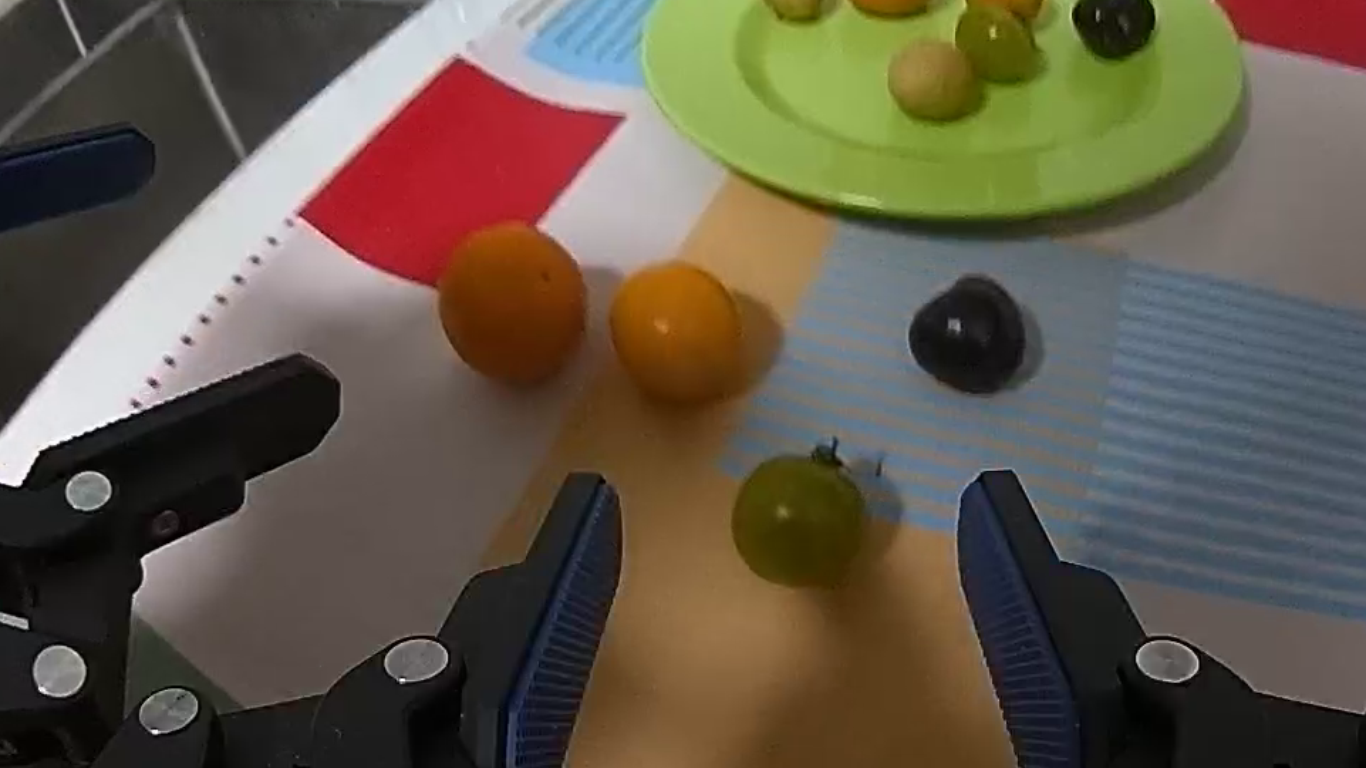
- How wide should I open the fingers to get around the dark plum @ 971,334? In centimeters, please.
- Around 3 cm.
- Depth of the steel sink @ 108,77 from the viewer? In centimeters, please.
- Around 46 cm.
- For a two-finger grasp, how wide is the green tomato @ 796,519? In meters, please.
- Around 0.03 m.
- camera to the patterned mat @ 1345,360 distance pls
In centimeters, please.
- Around 20 cm.
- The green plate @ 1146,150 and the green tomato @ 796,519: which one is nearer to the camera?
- The green tomato.
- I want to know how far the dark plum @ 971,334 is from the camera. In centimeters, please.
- Around 20 cm.
